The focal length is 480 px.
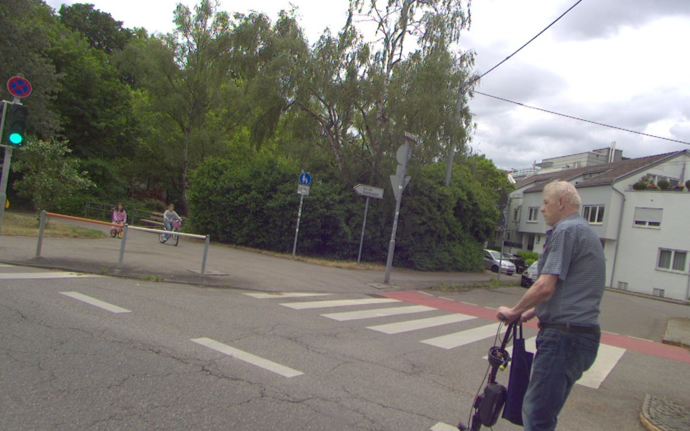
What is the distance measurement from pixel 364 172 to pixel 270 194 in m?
4.49

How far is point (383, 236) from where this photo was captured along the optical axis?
805 inches

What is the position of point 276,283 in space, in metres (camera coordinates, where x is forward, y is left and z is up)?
(11.32, 1.60, -1.53)

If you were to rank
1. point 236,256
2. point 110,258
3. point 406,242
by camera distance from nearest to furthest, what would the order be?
point 110,258 < point 236,256 < point 406,242

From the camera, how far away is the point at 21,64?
59.6ft

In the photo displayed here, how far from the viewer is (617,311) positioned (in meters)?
2.31

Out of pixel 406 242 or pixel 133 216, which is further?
pixel 133 216

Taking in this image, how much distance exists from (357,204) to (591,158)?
5217 cm

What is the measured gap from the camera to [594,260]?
2.34m

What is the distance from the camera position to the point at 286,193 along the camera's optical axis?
18906 mm

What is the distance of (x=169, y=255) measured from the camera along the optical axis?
13.6 metres

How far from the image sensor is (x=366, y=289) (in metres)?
12.9

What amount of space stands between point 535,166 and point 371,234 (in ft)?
185

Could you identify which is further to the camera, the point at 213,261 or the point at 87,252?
the point at 213,261

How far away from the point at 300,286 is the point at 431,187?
1114 cm

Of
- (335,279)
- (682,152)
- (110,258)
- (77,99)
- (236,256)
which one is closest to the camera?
(110,258)

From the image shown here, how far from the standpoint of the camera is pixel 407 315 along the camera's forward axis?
383 inches

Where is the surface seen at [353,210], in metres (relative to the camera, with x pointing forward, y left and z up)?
(19.38, -0.36, 0.19)

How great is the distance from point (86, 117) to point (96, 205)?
16.0ft

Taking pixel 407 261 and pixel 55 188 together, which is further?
pixel 407 261

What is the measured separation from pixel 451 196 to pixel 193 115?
17.9 m

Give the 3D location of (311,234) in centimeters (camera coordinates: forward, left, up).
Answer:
(1848, 125, -69)

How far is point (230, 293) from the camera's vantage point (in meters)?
9.56
